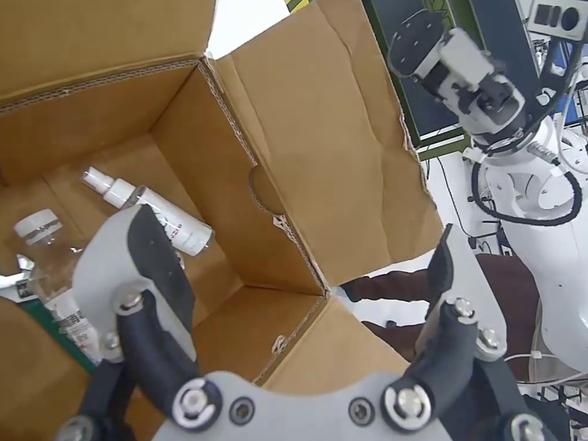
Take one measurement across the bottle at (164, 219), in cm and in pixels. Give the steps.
True size ≈ 14.1 cm
Edges: (86, 170), (207, 246)
Size in the image = √((207 − 86)² + (246 − 170)²) = 143 px
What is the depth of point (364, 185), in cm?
24.6
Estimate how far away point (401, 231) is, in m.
0.251
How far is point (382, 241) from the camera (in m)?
0.260
